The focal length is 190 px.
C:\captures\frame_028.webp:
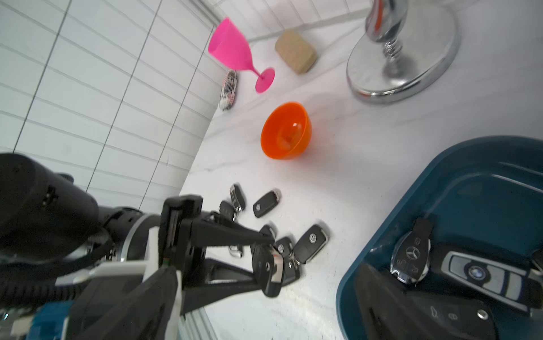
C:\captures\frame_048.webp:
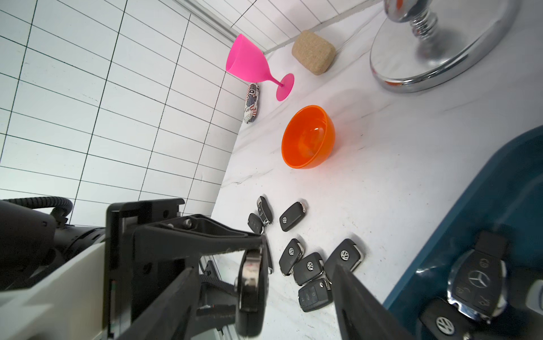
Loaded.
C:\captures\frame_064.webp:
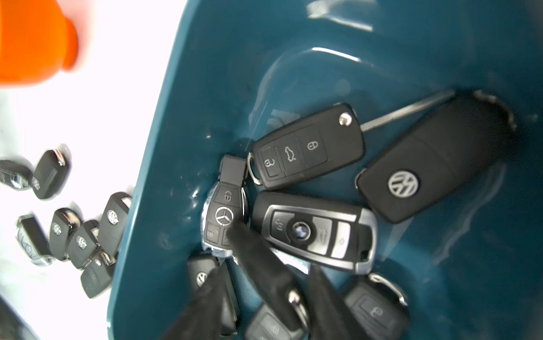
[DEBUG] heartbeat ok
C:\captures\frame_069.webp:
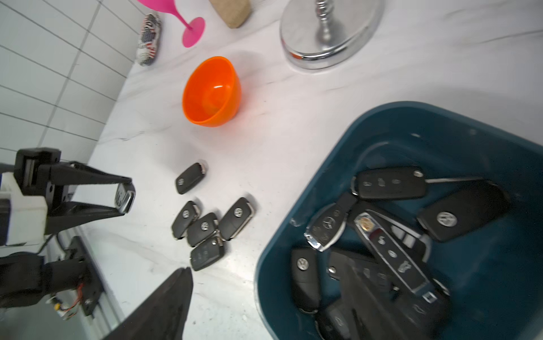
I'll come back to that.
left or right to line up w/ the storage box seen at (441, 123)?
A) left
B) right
B
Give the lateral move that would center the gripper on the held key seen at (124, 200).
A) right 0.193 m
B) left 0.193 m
B
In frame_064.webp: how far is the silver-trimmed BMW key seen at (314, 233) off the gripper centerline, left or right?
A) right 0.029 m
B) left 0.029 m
A
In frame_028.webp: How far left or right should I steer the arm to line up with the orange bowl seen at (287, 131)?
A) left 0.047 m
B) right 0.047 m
B
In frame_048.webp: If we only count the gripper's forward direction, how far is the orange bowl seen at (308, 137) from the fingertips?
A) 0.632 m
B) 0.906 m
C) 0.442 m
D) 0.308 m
D
